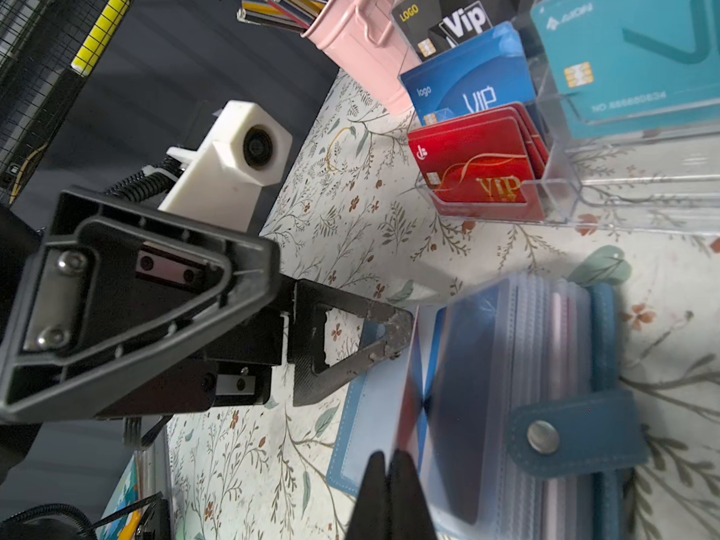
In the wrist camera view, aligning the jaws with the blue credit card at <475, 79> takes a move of 46 mm to the right and 81 mm up.
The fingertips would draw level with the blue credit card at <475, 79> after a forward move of 149 mm.
